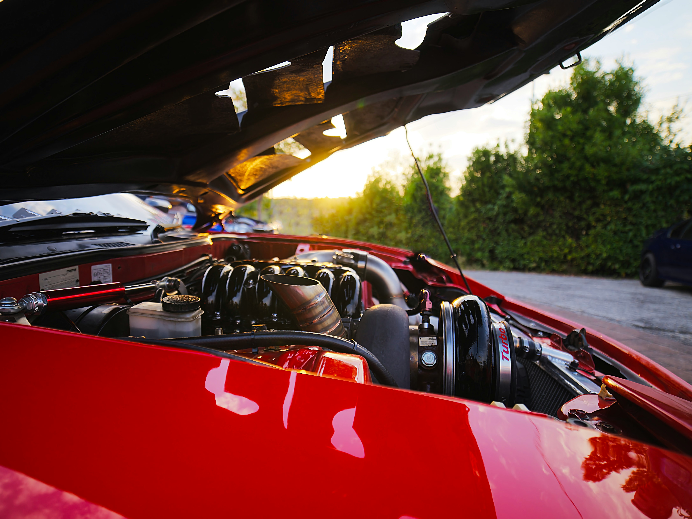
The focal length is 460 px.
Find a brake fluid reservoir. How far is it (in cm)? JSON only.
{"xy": [166, 317], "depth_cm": 69.8}
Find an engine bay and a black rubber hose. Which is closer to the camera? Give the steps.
Engine bay: at (337, 327), depth ≈ 82.8 cm
Black rubber hose: at (291, 339), depth ≈ 66.5 cm
Comparison: 66.5 < 82.8
Closer: black rubber hose
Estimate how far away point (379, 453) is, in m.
0.422
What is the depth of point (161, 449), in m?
0.419
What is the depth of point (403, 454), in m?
0.423
